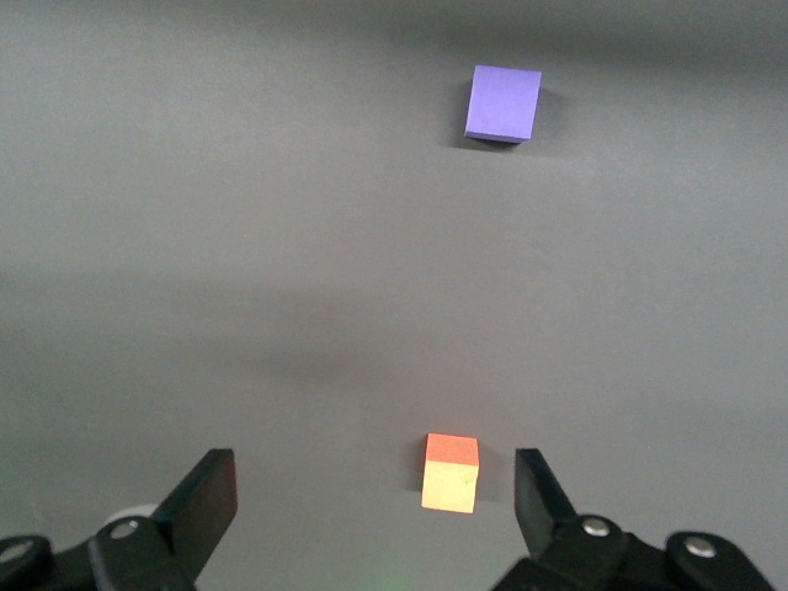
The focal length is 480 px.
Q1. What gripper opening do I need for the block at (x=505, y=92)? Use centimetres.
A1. 6.0 cm

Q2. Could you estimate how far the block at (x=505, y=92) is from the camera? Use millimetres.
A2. 445 mm

